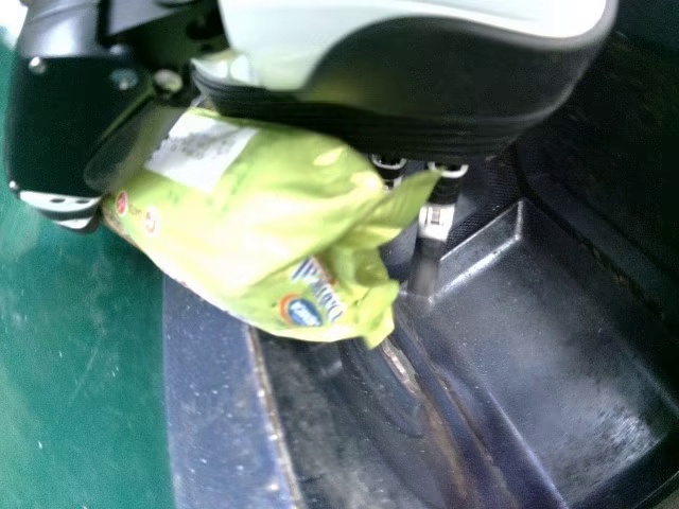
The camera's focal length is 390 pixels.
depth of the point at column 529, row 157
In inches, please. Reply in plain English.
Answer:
Looking through the camera, the point at column 529, row 157 is about 14.3 in away.
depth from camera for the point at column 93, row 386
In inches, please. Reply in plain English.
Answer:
The point at column 93, row 386 sits 3.5 in from the camera.
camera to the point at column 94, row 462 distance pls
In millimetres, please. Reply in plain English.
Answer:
In camera coordinates, the point at column 94, row 462 has a depth of 72 mm.
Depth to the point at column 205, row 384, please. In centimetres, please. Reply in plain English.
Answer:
The camera sees the point at column 205, row 384 at a depth of 8.9 cm.
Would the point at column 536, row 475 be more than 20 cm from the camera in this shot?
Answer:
yep
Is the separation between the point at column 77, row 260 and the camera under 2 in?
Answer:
nope
